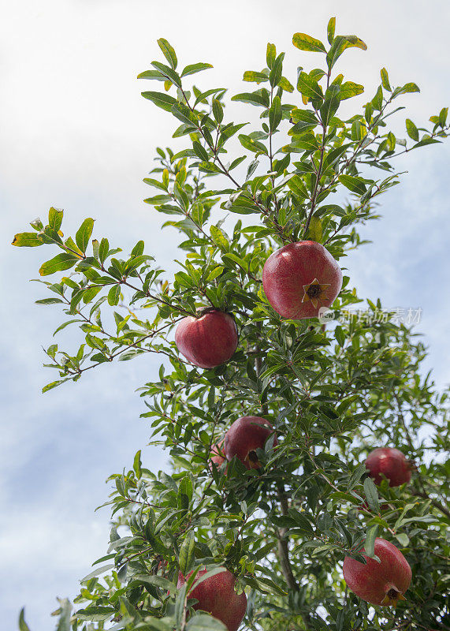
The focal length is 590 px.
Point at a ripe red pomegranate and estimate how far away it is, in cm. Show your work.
Pixel: (301, 279)
Edge pixels: (269, 300), (333, 259)
Apparent size = sqrt((333 - 269)^2 + (300 - 259)^2) = 76 px
Real size ≈ 9.4 cm
Depth = focal length * real size / apparent size = 590 * 9.4 / 76 = 73.0 cm
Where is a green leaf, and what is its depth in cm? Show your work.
Pixel: (187, 554)
Edge pixels: (184, 575), (191, 532)
Apparent size = sqrt((191 - 184)^2 + (575 - 532)^2) = 44 px
Real size ≈ 4.6 cm
Depth = focal length * real size / apparent size = 590 * 4.6 / 44 = 61.7 cm
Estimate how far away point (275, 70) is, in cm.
72.6
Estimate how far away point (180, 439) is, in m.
0.898
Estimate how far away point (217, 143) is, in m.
0.771
